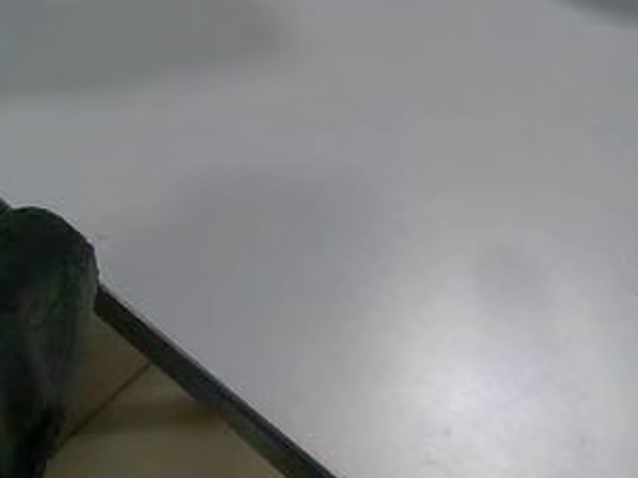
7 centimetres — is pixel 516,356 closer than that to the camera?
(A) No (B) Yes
(A) No
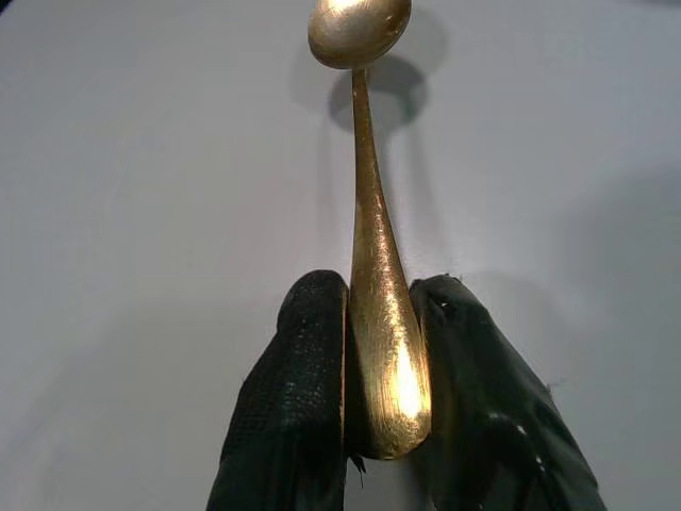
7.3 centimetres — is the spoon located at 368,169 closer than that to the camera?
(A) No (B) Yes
(A) No
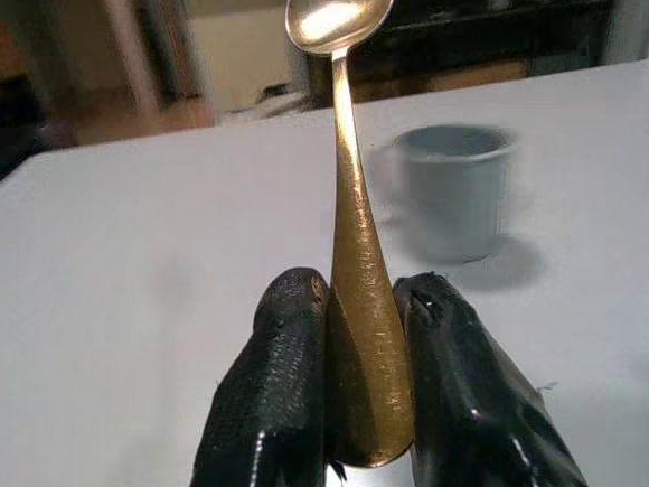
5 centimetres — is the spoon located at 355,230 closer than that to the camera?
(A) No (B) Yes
(A) No
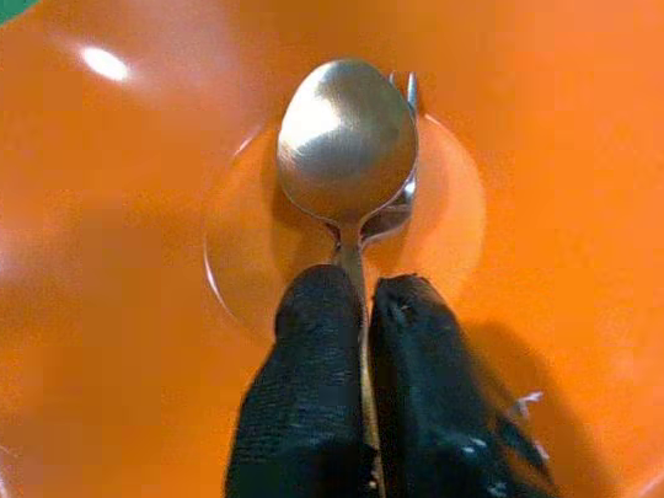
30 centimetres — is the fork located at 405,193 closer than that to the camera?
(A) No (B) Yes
(B) Yes
